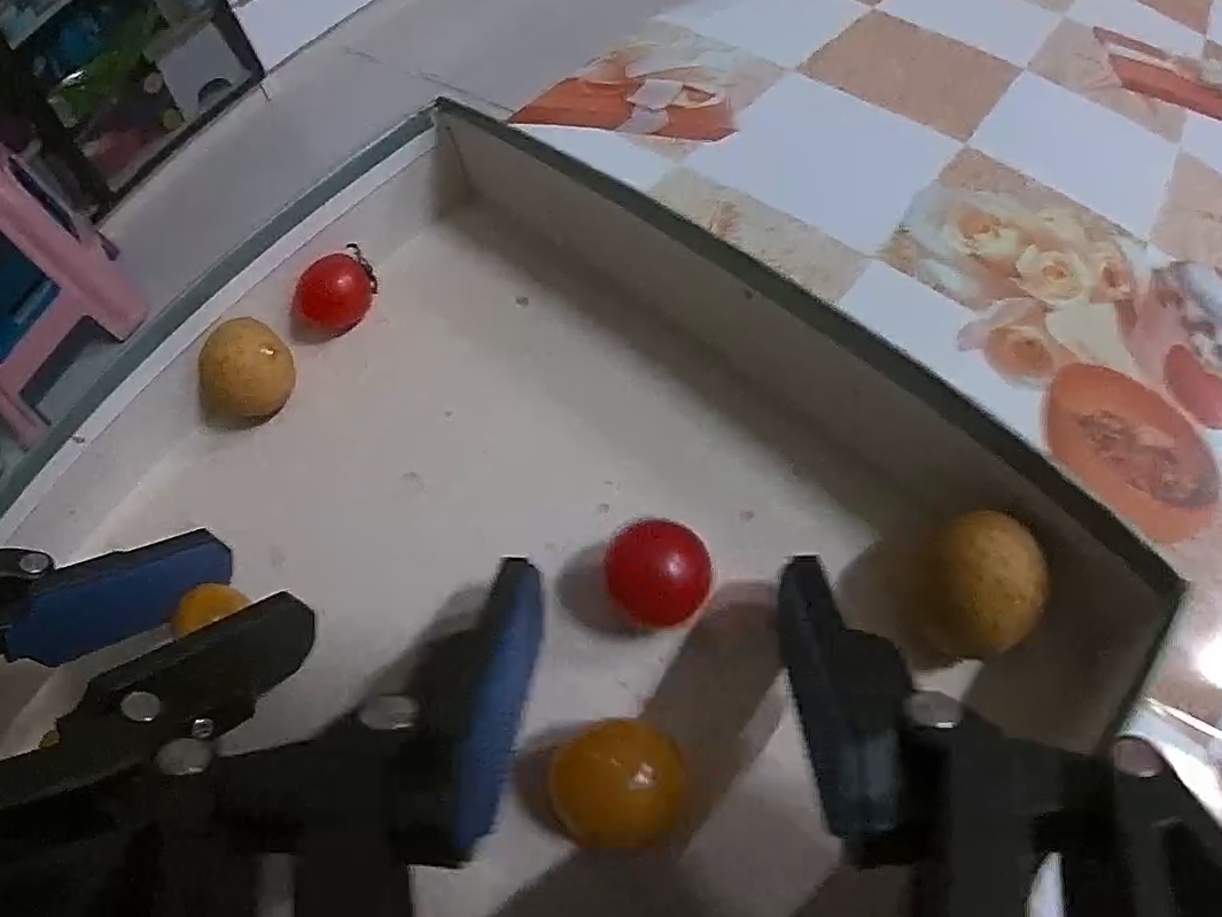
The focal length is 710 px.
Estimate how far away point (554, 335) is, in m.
0.168
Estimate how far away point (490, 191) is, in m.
0.186
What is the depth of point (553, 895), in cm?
10.3
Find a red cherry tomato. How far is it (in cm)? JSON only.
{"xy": [658, 568], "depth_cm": 11.6}
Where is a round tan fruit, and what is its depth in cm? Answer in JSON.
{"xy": [989, 573], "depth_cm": 10.4}
